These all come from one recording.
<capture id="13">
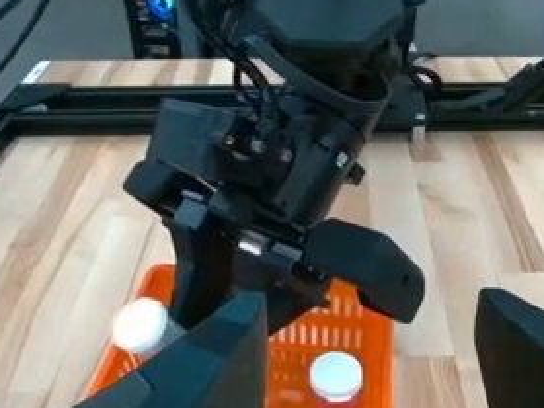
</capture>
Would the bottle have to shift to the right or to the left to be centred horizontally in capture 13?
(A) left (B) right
(B)

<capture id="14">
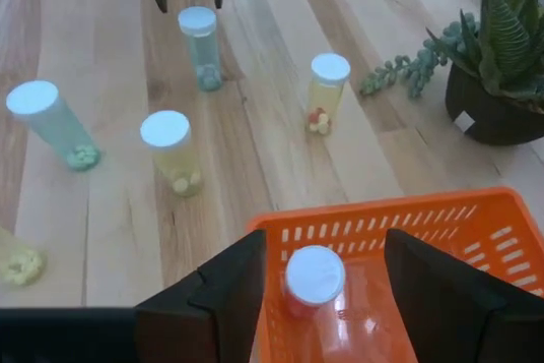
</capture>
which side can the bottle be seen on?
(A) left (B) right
(A)

